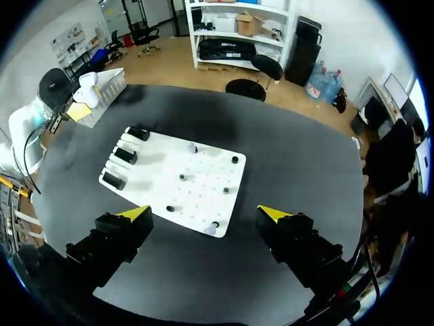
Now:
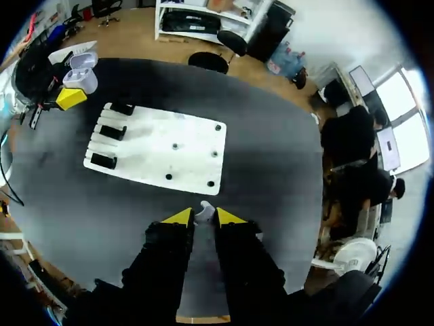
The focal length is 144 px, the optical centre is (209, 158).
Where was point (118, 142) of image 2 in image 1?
[130, 165]
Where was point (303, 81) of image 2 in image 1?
[343, 103]
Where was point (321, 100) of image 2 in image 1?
[363, 123]
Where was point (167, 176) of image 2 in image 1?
[169, 207]
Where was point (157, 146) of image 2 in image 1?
[166, 175]
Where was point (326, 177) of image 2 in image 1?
[367, 210]
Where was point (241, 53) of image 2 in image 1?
[276, 78]
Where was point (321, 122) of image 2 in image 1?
[363, 147]
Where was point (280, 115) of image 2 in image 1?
[314, 142]
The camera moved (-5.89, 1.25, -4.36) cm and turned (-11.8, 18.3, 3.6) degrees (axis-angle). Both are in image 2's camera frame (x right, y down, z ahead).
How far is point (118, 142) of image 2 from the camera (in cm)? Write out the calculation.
In image 1: (130, 165)
Lens distortion: too large to triangulate
Estimated depth ≈ 25.3 cm
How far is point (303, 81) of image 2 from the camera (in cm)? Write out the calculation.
In image 1: (343, 103)
Lens distortion: too large to triangulate
Estimated depth ≈ 159.9 cm
